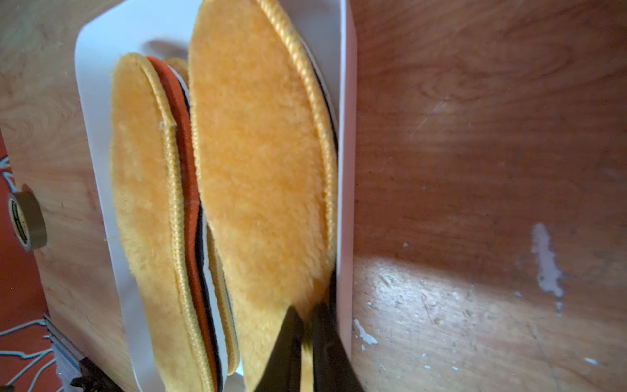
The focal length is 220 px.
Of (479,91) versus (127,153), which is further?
(127,153)

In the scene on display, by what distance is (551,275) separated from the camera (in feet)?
0.282

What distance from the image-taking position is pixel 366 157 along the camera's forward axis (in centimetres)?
11.0

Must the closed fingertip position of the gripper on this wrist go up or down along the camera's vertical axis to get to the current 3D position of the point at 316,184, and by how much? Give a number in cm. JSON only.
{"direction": "up", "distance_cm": 5.3}

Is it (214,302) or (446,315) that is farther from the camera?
(214,302)

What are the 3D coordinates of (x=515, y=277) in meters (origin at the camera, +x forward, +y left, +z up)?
(0.091, -0.087, -0.034)

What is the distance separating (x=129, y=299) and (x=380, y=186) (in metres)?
0.219

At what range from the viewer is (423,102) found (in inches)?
3.77

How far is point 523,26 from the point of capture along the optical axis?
78 millimetres

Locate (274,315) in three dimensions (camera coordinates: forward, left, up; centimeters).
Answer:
(10.3, 1.5, -5.4)

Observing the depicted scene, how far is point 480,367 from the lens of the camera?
103mm

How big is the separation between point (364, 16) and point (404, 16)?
0.056 feet

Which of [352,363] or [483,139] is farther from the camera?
[352,363]

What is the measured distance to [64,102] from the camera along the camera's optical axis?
262 mm

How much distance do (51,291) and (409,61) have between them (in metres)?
0.687

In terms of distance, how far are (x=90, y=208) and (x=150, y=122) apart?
244 millimetres

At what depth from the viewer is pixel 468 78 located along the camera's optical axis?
8.7 cm

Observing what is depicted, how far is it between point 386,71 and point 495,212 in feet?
0.239

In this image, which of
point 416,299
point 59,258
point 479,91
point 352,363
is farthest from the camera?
point 59,258

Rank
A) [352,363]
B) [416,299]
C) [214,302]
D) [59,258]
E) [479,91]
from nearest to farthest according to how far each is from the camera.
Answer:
[479,91]
[416,299]
[352,363]
[214,302]
[59,258]

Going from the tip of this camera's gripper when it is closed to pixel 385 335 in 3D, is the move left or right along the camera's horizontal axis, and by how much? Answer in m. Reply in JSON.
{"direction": "right", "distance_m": 0.044}

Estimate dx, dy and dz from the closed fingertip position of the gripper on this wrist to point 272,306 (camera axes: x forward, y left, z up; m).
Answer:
(0.008, 0.017, 0.000)

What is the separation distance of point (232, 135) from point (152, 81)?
0.072 meters

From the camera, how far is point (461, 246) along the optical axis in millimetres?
98

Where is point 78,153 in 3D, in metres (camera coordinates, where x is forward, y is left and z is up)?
(0.268, 0.279, 0.043)

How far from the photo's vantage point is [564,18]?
0.240ft

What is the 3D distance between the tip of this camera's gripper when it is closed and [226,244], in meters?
0.053
